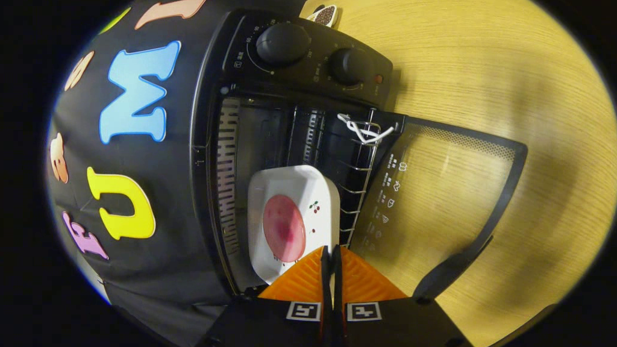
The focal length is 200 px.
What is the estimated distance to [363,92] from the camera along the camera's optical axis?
0.146m

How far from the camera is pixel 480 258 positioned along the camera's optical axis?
10.4 cm

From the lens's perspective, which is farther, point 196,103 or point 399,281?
point 399,281

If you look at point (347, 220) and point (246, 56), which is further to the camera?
point (347, 220)

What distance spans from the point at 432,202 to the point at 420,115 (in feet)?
0.312

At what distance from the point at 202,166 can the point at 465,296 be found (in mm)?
263

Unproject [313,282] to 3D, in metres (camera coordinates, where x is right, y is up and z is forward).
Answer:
(0.000, -0.068, 0.092)

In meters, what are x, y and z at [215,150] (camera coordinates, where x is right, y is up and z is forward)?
(-0.062, 0.017, 0.119)

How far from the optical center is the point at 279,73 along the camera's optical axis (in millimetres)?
112

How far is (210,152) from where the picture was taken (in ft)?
0.383

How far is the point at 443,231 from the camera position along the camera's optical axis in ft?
0.451

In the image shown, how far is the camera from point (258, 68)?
0.104 metres

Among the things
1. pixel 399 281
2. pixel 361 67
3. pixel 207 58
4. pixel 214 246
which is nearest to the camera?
pixel 207 58

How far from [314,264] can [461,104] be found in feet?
0.605

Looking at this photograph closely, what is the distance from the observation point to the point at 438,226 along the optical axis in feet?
0.466

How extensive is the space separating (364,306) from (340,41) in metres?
0.186

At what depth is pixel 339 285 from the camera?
8.6cm

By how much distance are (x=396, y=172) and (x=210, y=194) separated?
0.528 ft

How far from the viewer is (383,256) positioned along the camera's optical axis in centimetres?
19.7

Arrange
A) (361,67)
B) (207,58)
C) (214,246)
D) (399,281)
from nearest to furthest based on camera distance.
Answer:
(207,58)
(361,67)
(214,246)
(399,281)

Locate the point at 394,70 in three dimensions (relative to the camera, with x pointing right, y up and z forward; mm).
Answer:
(91, 132, 175)

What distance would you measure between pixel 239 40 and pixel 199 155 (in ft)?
0.282

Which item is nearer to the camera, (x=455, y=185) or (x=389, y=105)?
(x=455, y=185)
